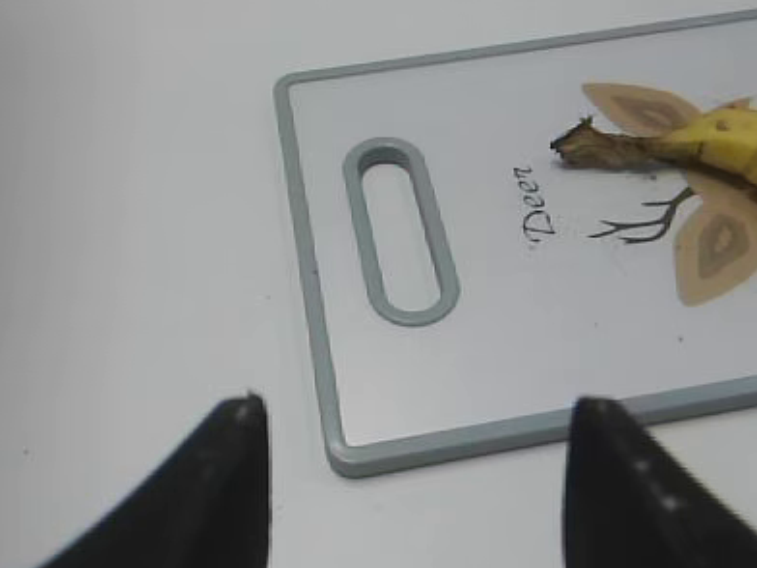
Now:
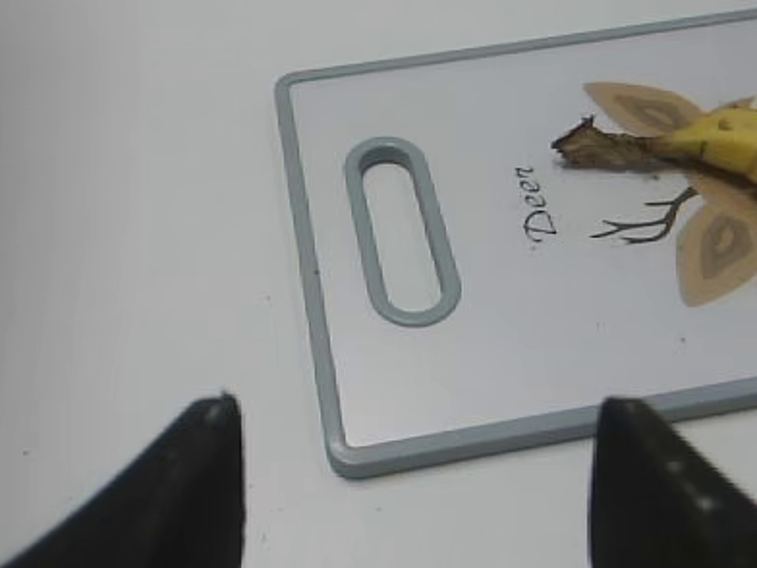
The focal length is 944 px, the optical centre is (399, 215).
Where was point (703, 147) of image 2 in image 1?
[701, 148]
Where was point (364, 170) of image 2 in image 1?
[363, 171]
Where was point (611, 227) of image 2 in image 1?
[609, 226]
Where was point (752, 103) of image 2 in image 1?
[749, 103]
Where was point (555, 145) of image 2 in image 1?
[553, 146]
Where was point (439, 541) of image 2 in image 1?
[437, 540]
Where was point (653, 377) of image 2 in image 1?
[649, 377]
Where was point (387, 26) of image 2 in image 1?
[386, 26]
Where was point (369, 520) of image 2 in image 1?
[368, 519]
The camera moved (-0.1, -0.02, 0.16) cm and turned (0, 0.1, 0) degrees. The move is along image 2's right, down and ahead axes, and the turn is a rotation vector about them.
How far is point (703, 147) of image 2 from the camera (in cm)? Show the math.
In image 1: (701, 148)
Lens distortion: small
With the camera's turn undone = (701, 148) rotated by (0, -0.1, 0) degrees = (699, 148)
Shift in x = 699 - 703 = -4 px, too small to triangulate
Depth by eye ≈ 44.1 cm
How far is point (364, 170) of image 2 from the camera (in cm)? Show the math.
In image 1: (363, 171)
Lens distortion: small
With the camera's turn undone = (363, 171) rotated by (0, -0.1, 0) degrees = (361, 171)
Shift in x = 361 - 364 = -3 px, too small to triangulate
Depth by eye ≈ 46.0 cm
